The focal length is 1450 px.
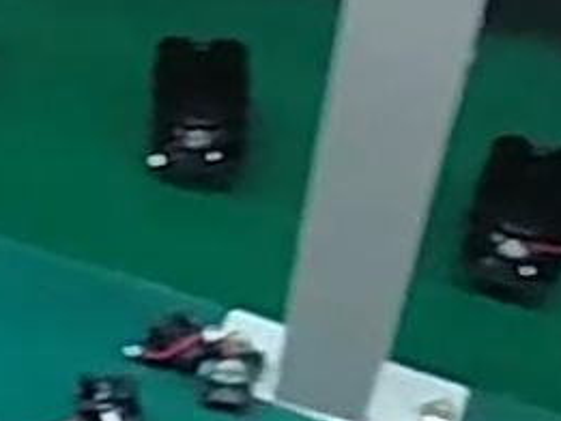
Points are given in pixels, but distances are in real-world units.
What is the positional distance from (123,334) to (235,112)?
12.7 cm

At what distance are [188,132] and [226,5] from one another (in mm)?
77

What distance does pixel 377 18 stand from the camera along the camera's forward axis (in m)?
0.45

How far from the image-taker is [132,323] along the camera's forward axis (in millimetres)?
602

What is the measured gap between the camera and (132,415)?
0.55 meters

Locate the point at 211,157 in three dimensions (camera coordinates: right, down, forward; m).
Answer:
(-0.031, -0.024, 0.662)

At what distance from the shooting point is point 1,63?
27.44 inches

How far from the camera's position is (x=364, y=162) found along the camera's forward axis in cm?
49.2

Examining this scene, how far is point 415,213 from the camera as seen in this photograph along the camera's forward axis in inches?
20.45

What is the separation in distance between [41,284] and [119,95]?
0.381ft

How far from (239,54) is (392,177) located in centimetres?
19.1

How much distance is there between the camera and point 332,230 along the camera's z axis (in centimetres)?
51.1

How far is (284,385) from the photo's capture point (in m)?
0.57

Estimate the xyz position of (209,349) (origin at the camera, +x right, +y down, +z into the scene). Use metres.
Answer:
(-0.027, 0.054, 0.565)

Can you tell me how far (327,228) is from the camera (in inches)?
20.08

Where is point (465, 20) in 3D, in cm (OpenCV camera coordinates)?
(5.6, -5.8, 46.3)

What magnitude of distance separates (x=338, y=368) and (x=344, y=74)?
13.4 centimetres
